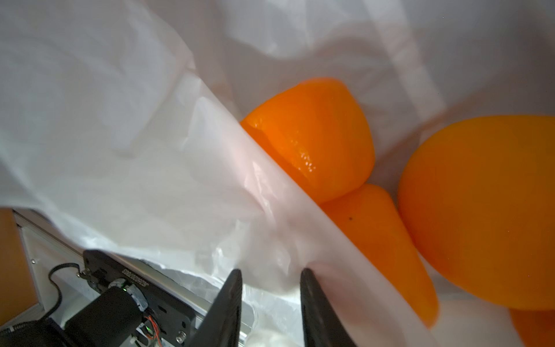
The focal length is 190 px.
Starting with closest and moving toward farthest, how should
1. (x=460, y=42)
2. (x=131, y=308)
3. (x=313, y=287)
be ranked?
(x=313, y=287), (x=460, y=42), (x=131, y=308)

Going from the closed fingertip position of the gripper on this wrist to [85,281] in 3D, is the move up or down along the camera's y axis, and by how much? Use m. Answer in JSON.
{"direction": "down", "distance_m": 0.122}

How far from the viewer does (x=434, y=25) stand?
0.332ft

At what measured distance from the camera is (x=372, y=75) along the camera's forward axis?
0.115 metres

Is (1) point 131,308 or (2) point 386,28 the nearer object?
(2) point 386,28

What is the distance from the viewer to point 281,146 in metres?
0.091

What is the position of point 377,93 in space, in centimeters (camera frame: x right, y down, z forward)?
(6.4, -4.2, 11.7)

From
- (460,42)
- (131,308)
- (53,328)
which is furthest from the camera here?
(131,308)

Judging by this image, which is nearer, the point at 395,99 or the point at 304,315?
the point at 304,315

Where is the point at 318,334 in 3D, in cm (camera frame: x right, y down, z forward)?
(1.5, 4.9, 6.0)

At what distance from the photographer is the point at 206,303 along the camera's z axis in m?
0.232

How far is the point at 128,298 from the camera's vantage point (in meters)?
0.255

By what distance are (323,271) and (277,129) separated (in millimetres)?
65

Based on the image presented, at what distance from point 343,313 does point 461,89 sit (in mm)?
123

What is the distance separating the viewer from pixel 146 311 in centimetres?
26.5

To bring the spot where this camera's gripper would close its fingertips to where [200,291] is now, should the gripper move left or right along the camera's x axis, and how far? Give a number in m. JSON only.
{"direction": "left", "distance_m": 0.083}

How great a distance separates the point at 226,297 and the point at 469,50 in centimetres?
15.8

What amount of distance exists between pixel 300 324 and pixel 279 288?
29mm

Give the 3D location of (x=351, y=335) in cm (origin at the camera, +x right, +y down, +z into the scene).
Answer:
(3.4, 6.7, 8.3)

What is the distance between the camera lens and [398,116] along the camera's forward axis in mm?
117

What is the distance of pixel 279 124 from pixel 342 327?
0.244ft

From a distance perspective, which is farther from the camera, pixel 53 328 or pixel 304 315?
pixel 53 328

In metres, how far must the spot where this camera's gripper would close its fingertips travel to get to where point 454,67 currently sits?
0.140

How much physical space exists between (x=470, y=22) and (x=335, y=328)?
5.65 inches

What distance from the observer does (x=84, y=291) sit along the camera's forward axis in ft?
1.075

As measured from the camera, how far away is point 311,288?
78 millimetres

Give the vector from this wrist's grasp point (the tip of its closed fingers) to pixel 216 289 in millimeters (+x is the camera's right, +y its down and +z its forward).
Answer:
(-61, 77, 125)
